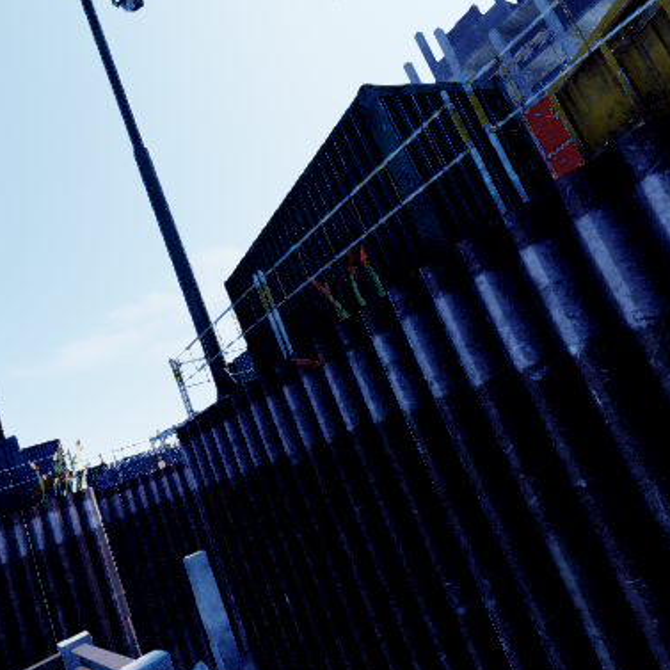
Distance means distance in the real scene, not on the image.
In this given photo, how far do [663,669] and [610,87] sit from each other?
5455 mm

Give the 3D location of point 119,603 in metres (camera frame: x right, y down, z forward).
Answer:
(-6.46, 7.95, 16.48)

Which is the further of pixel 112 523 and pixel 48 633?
pixel 112 523

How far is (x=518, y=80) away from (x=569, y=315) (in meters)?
47.6

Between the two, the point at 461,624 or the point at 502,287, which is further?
the point at 461,624

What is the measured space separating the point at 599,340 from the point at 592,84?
11.4 ft

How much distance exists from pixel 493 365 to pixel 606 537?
5.34ft

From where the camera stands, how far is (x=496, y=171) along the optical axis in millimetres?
7757

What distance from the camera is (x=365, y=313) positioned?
6372 mm

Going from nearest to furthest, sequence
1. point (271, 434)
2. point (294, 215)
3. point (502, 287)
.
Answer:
point (502, 287)
point (271, 434)
point (294, 215)

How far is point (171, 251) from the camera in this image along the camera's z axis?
11158 millimetres

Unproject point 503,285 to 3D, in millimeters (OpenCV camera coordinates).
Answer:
(1438, -445, 5145)

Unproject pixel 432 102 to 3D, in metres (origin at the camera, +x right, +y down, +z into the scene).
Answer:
(1.25, -3.10, 7.66)

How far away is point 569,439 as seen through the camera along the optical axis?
4.94 metres

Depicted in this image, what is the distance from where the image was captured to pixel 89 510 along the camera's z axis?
659 inches

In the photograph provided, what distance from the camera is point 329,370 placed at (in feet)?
23.1

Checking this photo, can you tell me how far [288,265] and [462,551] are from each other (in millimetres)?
5425

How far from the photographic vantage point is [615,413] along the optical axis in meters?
4.60

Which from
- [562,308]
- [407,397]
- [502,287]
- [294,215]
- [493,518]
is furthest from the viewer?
[294,215]

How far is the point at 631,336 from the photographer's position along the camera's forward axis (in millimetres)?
4442

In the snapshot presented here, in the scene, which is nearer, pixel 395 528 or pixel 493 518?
pixel 493 518

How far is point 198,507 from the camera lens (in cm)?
2275

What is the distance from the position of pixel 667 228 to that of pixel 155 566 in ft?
70.6
